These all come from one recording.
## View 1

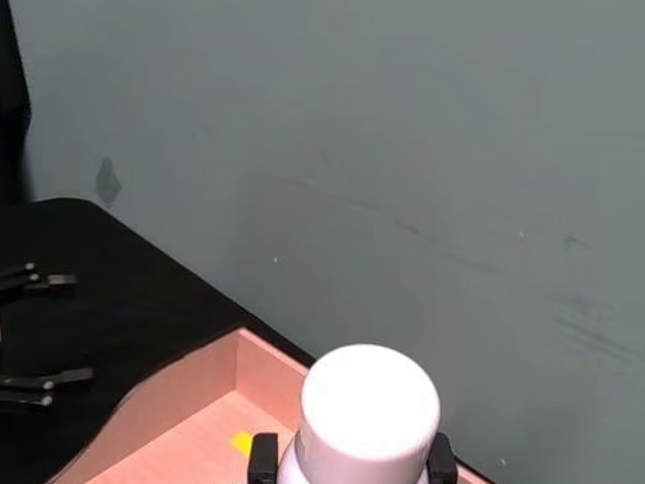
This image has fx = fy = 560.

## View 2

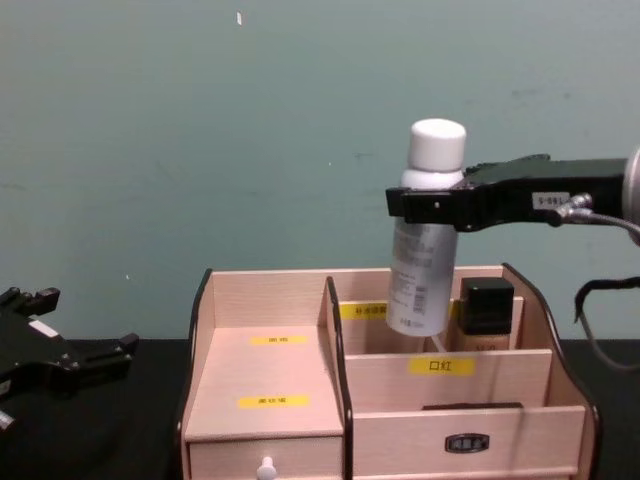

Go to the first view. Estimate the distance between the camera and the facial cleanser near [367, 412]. 126 millimetres
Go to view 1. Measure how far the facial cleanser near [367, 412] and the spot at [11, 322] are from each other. 544 millimetres
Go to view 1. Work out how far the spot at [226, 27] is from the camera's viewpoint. 548 millimetres
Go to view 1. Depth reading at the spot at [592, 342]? 385 millimetres
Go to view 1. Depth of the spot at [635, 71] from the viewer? 328 millimetres
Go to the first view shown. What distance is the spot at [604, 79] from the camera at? 340 millimetres
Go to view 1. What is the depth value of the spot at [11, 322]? 559 millimetres
